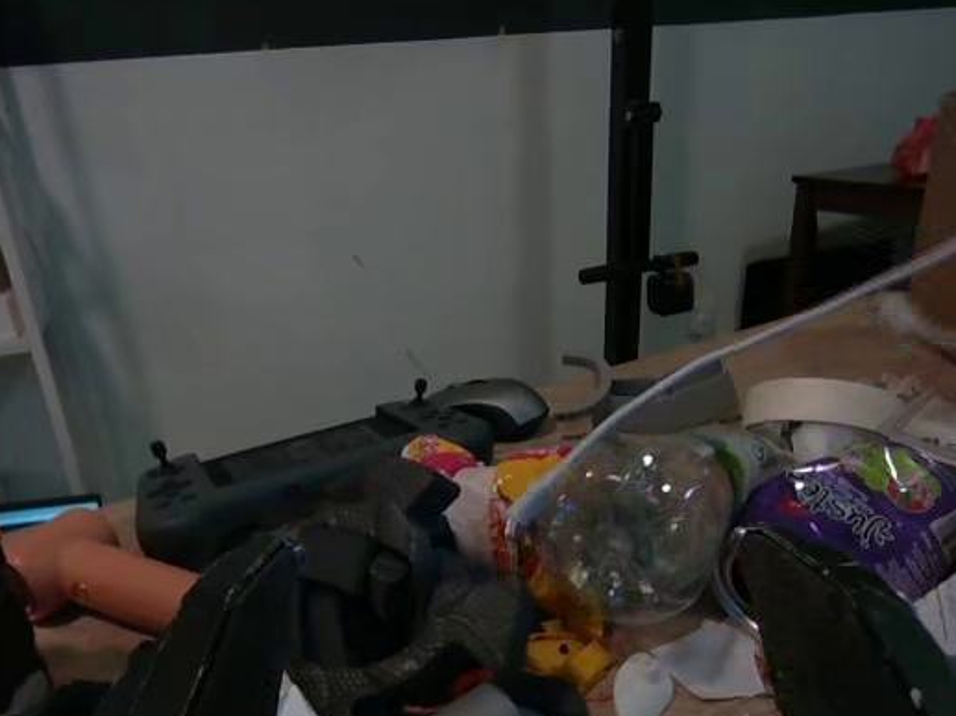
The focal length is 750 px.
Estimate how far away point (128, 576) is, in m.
0.329
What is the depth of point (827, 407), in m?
0.374
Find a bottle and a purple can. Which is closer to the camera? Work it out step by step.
Bottle: at (633, 524), depth ≈ 26.7 cm
Purple can: at (879, 506), depth ≈ 29.7 cm
Depths: 26.7 < 29.7
Closer: bottle
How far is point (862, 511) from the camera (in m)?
0.295
